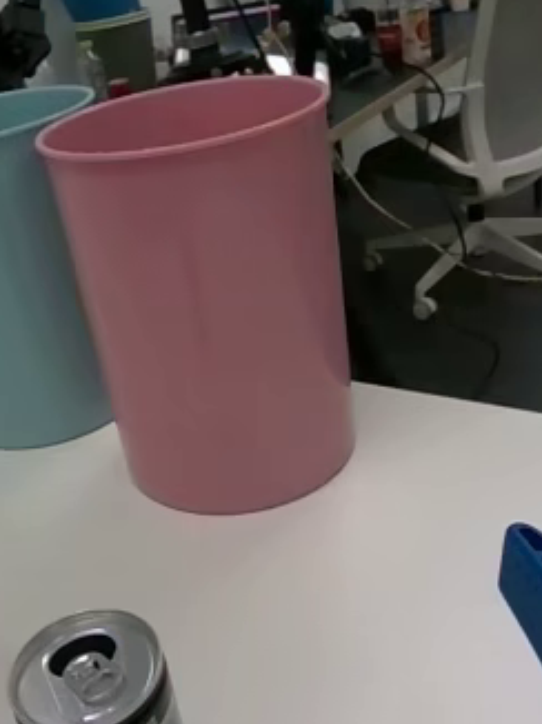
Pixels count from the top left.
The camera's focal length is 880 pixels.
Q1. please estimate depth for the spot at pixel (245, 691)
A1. Its depth is about 40.2 cm.

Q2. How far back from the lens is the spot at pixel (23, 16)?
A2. Roughly 97.7 cm.

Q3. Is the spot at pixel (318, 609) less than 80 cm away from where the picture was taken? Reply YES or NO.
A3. YES.

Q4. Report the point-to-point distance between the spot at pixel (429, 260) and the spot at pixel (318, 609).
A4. About 254.3 cm.

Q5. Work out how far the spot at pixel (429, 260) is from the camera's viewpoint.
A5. Close to 289.6 cm.

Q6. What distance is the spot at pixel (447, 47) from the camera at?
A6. Looks like 229.5 cm.

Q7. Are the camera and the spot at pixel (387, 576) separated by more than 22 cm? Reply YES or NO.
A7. YES.

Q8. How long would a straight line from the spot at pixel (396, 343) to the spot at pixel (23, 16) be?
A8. Somewhere around 163.3 cm.

